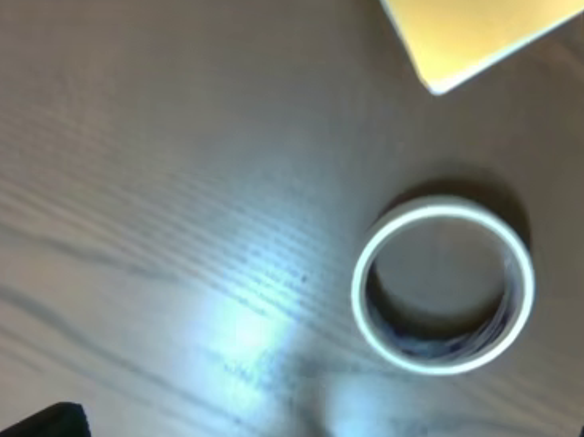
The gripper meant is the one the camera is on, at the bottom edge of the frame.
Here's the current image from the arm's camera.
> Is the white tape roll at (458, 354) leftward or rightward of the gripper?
right
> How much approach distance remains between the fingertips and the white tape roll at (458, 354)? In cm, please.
roughly 15.2 centimetres
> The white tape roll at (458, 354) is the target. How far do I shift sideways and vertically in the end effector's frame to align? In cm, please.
right: 6.9 centimetres; down: 9.8 centimetres
